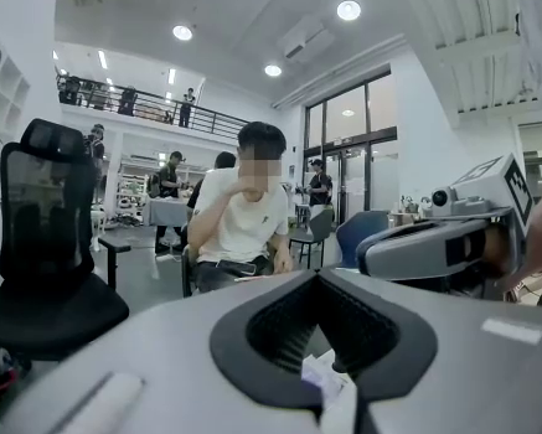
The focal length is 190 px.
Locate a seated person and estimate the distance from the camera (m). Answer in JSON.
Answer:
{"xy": [241, 218], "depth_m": 0.915}

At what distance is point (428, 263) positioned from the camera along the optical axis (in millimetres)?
98

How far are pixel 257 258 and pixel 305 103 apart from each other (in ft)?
21.931

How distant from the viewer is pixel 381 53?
3.019m

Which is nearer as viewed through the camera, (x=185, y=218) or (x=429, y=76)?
(x=429, y=76)

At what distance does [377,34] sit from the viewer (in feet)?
9.135

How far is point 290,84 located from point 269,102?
1111 mm

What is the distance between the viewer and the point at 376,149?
13.240ft

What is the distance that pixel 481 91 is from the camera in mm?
1224

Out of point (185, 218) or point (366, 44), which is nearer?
point (185, 218)

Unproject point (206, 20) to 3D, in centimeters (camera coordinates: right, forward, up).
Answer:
(-218.9, 349.9, 520.8)

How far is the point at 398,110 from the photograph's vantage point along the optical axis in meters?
3.041

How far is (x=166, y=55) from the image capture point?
14.214 feet

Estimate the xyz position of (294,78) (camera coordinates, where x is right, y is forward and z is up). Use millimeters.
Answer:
(660, 5684, 5043)

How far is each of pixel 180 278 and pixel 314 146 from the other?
216.06 inches

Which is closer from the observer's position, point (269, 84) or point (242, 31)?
point (242, 31)

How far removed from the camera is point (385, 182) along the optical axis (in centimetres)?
389.7

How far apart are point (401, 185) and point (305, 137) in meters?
4.096
